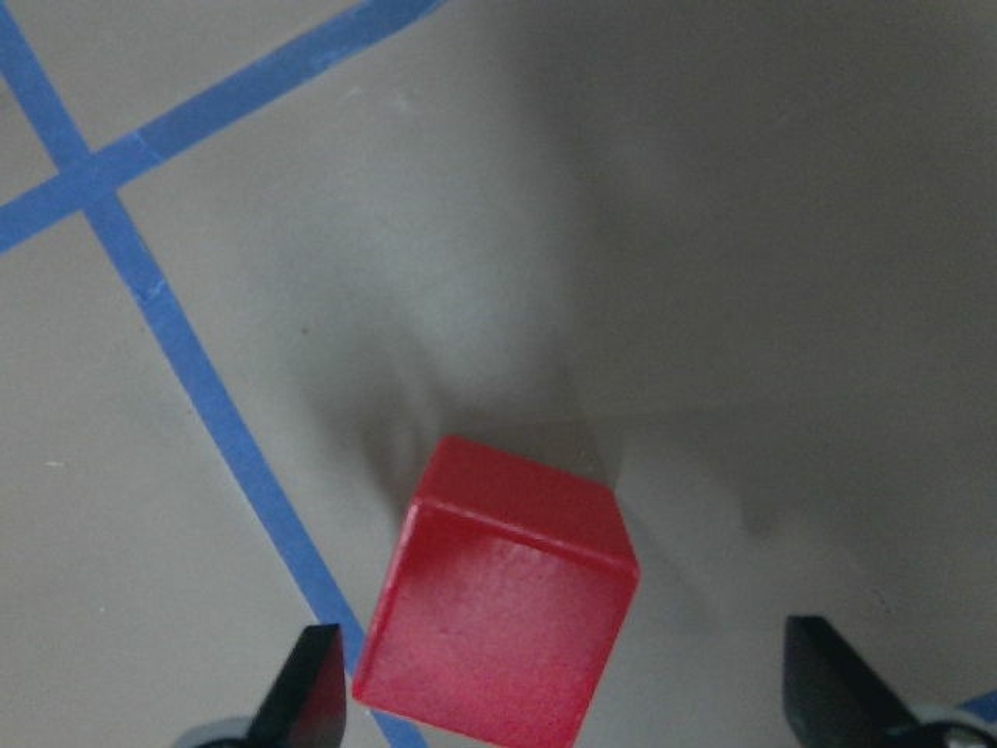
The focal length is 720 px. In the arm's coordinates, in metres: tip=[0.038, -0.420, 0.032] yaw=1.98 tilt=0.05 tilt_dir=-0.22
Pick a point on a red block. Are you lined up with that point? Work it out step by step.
Red block: pixel (510, 585)
Going straight down, the gripper lands at: (558, 635)
Error right in the image ≈ -0.010 m
Error up in the image ≈ 0.017 m
Image right, in the arm's axes = (cos(yaw), sin(yaw)) = (cos(1.98), sin(1.98)) = (-0.398, 0.917)
Image up, in the arm's axes = (-sin(yaw), cos(yaw)) = (-0.917, -0.398)
Move = error right × image right + error up × image up = -0.010 × (-0.398, 0.917) + 0.017 × (-0.917, -0.398) = (-0.012, -0.016) m
Target = tip + move = (0.038, -0.420) + (-0.012, -0.016) = (0.026, -0.436) m
Distance to move = √((-0.012)² + (-0.016)²) = 0.02000 m
Lined up (within 0.02 m)? 0.02000 ≥ 0.02, so no
